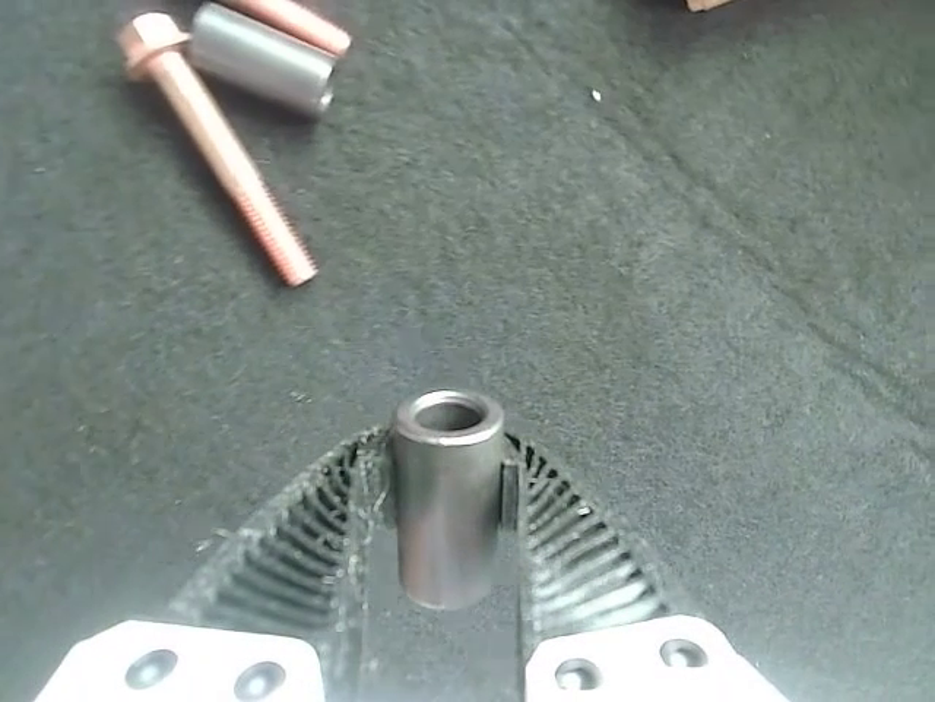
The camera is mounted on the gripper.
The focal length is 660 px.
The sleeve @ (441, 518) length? around 0.043 metres
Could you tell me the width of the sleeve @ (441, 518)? Probably around 0.020 metres.
